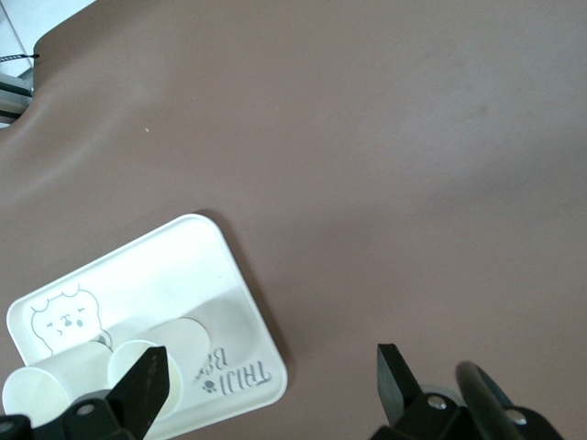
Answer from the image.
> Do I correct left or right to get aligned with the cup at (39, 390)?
Left.
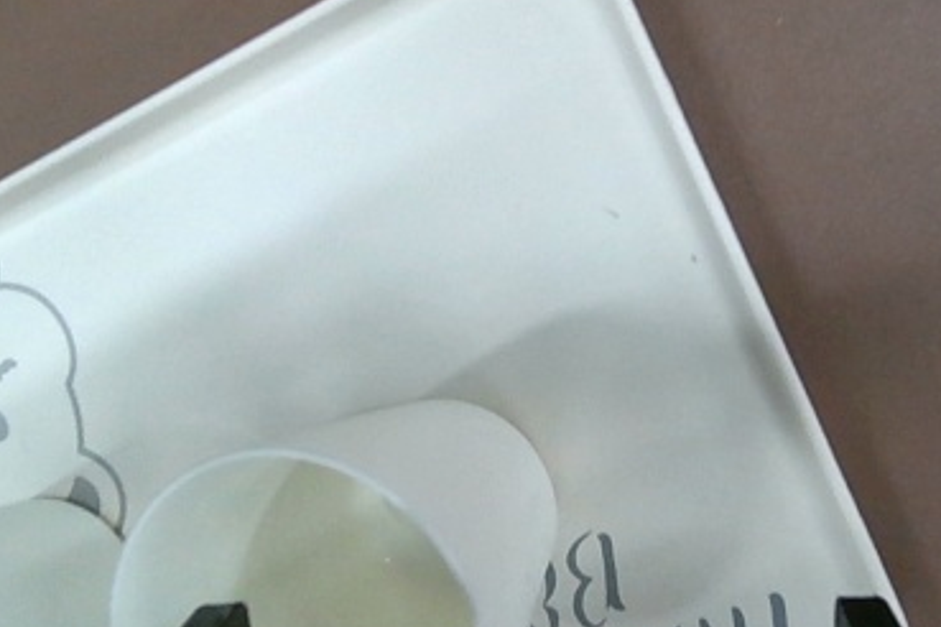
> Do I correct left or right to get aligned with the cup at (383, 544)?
Left.
